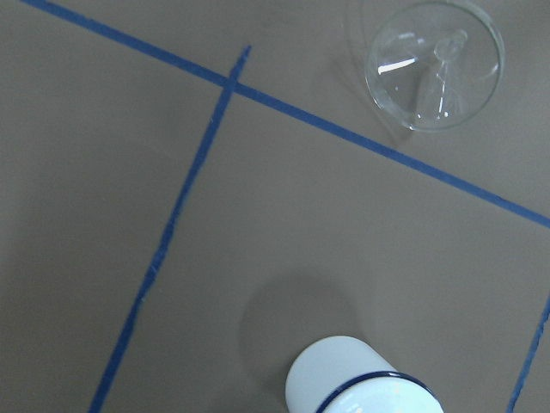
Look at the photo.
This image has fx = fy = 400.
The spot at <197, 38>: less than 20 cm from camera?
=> no
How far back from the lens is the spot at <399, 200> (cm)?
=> 39.1 cm
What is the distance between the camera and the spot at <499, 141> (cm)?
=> 41.0 cm
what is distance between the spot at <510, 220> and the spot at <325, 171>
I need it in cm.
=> 20.5 cm
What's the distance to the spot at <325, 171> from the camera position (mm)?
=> 378 mm
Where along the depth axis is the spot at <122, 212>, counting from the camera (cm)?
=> 34.7 cm
